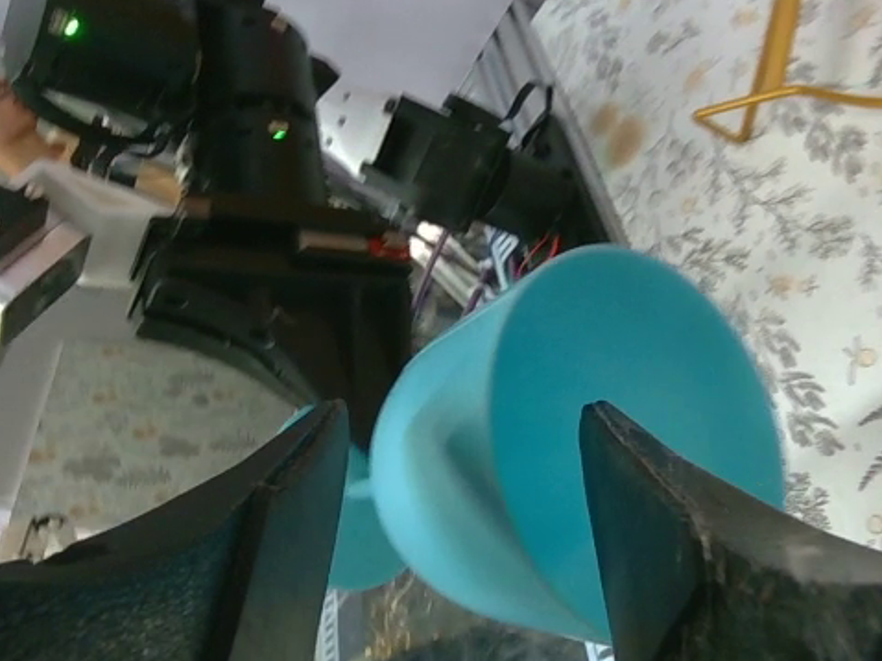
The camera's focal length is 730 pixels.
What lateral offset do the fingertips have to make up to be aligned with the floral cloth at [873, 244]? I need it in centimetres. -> right 19.1 centimetres
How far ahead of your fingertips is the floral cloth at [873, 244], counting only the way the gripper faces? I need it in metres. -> about 0.162 metres
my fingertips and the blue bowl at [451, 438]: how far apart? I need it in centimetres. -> about 1.2 centimetres
